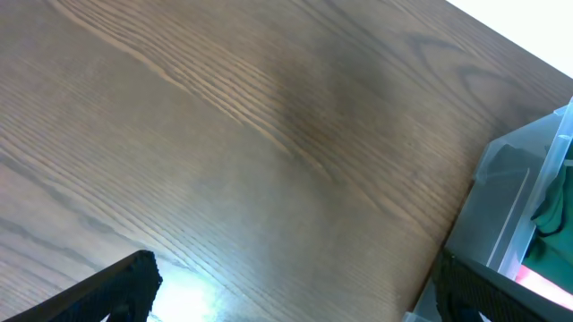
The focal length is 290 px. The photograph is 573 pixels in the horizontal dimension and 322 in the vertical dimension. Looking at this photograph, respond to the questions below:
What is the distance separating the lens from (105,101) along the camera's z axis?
36.5cm

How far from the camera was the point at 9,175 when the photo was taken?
0.337 metres

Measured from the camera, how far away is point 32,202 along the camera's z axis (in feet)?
1.099

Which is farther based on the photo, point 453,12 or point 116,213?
point 453,12

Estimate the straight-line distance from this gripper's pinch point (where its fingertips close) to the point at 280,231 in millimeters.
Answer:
273

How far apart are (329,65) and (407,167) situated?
180 millimetres

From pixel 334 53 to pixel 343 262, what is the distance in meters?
0.288

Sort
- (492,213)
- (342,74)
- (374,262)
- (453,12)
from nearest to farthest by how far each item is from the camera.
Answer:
(492,213) → (374,262) → (342,74) → (453,12)

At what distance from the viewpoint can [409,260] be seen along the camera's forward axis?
0.376m

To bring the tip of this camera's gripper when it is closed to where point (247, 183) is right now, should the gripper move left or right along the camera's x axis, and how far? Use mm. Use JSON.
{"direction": "left", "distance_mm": 50}

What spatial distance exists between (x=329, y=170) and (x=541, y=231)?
22.1 cm

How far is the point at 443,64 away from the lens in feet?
1.429

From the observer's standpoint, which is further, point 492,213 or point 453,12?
point 453,12

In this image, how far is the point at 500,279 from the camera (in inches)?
2.74

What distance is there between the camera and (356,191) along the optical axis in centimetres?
38.4

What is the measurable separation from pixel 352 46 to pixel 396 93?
3.70 inches

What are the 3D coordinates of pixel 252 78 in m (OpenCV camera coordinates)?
(-0.049, -0.113, 0.394)

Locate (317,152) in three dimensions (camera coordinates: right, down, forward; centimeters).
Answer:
(3.9, -1.2, 38.7)

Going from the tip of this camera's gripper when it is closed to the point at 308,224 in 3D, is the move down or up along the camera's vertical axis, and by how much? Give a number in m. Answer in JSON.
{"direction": "down", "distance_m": 0.046}

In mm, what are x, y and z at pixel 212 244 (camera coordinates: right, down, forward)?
(-91, 101, 351)

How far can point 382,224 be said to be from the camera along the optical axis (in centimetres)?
38.1

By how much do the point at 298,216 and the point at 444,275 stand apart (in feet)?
0.936

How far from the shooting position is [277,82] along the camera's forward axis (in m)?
0.398

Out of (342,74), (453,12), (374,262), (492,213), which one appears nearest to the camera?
(492,213)

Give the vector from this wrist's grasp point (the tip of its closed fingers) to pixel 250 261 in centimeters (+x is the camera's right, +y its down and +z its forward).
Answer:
(-4.5, 8.8, 25.7)

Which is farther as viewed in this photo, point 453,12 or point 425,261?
point 453,12

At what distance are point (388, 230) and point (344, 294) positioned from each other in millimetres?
99
